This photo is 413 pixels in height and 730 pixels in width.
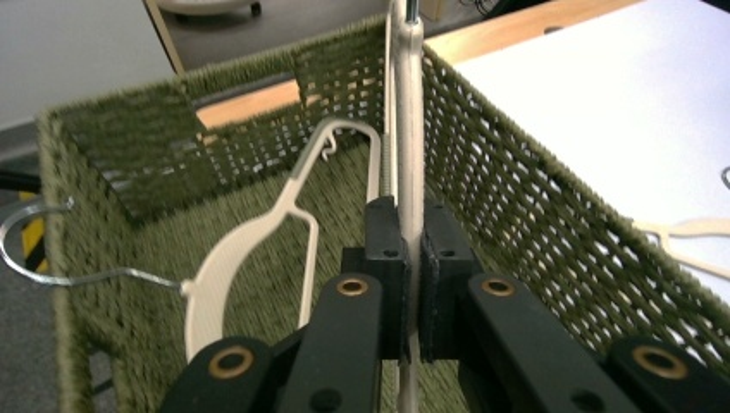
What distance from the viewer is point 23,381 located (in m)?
0.773

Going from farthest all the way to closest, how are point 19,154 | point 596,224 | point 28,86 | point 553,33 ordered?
point 19,154, point 28,86, point 553,33, point 596,224

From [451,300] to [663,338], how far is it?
0.186 meters

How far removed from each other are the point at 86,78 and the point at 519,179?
1.360 m

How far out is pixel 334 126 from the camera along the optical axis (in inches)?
13.30

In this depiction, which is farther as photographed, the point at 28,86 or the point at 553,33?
the point at 28,86

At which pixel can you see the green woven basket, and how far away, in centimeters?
[534, 207], 24.1 centimeters

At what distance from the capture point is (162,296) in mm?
281

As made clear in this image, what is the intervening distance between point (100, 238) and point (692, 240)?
1.520 ft

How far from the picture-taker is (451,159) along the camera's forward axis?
304 millimetres

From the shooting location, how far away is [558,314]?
26.0 centimetres

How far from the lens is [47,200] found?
0.189 meters

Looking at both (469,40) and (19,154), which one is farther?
(19,154)

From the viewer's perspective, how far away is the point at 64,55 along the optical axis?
3.497ft

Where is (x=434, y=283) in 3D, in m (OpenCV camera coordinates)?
(0.015, 0.016, 0.079)

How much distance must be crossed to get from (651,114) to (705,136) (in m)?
0.056

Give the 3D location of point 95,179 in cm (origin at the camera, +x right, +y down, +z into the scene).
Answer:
(-18.9, -1.9, 26.0)

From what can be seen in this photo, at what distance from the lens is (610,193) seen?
357 mm

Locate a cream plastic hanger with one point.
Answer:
(410, 129)
